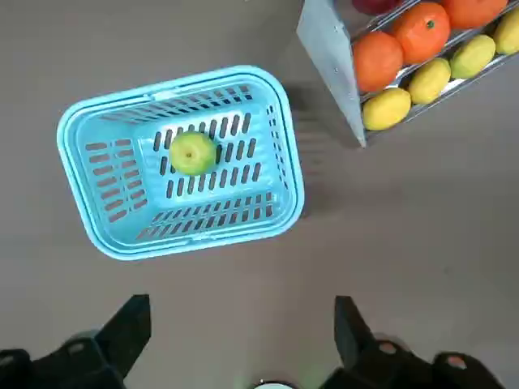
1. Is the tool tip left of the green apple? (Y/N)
N
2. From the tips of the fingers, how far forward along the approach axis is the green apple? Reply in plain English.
39.8 centimetres in the pointing direction.
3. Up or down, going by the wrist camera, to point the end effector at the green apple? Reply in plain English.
Move up in the image.
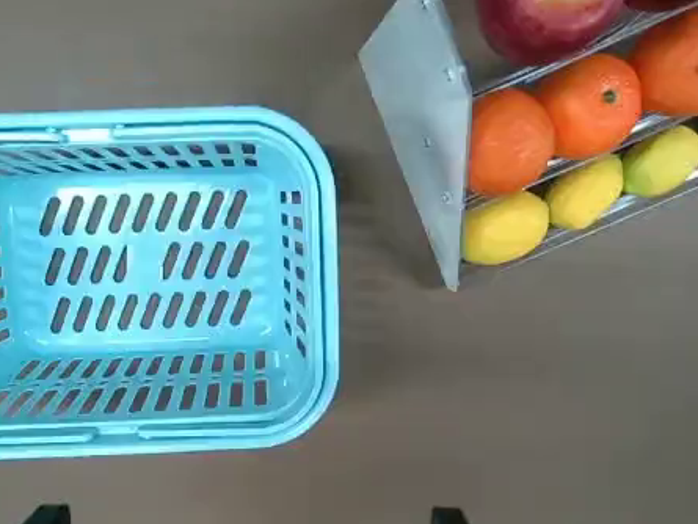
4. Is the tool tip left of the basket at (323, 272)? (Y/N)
Y
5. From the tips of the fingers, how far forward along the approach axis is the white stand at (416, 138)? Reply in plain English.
36.1 centimetres in the pointing direction.
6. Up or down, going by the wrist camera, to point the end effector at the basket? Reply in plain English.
Move up in the image.
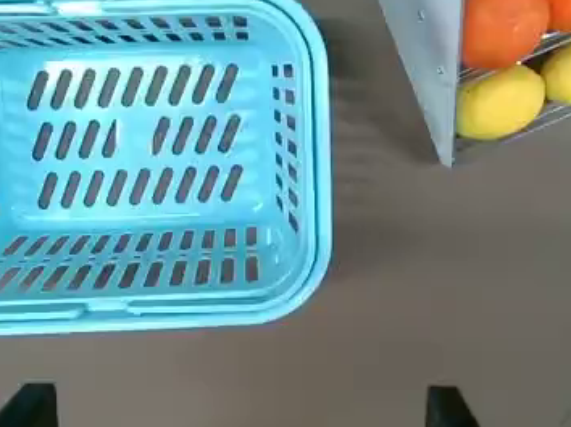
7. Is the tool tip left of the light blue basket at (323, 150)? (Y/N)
Y
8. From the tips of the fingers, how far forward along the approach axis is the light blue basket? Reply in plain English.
27.2 centimetres in the pointing direction.
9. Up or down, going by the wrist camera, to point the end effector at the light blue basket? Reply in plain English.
Move up in the image.
